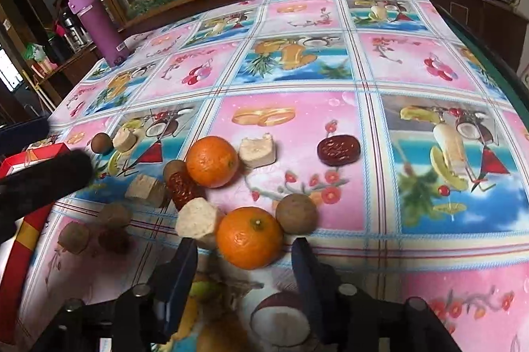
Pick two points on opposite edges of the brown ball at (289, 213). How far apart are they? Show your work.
Actual span: about 2.2 cm
Edges: (275, 213), (317, 213)
Span in the image = 317 - 275 = 42 px
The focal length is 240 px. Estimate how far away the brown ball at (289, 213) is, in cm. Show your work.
Distance from the camera = focal length * actual span / span in the image = 240 * 2.2 / 42 = 12.6 cm
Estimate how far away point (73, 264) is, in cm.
15.9
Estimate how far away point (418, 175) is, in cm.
12.6
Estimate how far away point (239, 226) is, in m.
0.112
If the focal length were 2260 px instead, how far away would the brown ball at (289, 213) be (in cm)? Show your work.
Distance from the camera = focal length * actual span / span in the image = 2260 * 2.2 / 42 = 118.4 cm
